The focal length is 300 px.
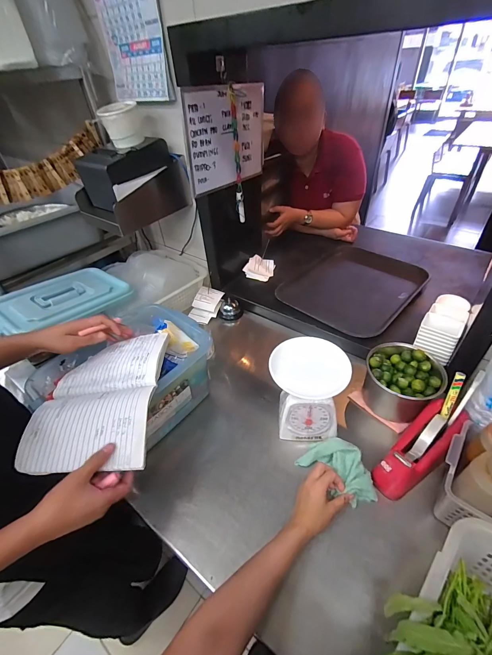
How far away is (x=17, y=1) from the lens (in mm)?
637

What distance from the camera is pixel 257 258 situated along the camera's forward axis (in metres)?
1.089

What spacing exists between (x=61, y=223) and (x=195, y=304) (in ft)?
1.532

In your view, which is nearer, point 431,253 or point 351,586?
point 351,586

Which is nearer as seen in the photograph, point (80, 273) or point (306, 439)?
point (306, 439)

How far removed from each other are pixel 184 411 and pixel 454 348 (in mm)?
621

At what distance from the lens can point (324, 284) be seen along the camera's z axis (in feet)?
3.444

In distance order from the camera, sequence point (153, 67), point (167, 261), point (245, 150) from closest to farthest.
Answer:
point (153, 67), point (245, 150), point (167, 261)

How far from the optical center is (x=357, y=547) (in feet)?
1.691

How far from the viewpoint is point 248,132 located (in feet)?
2.737

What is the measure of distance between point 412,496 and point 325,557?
0.210 m

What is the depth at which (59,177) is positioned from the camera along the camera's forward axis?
0.814 metres

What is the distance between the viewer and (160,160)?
789 mm

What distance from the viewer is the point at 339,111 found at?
1701mm

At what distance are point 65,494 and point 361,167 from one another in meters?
1.301

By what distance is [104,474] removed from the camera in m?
0.462

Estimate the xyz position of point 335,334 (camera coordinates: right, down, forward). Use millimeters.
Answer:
(252, 19, 843)

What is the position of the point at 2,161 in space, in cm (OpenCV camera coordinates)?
(-129.1, -87.8, 158.2)

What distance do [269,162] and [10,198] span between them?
0.801 m

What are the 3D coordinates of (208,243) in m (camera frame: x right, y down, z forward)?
(-0.118, -0.266, 0.941)

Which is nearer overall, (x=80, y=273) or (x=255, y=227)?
(x=80, y=273)

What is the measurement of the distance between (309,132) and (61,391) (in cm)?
111.7

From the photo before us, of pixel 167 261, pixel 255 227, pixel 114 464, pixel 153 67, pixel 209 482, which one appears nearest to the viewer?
pixel 114 464
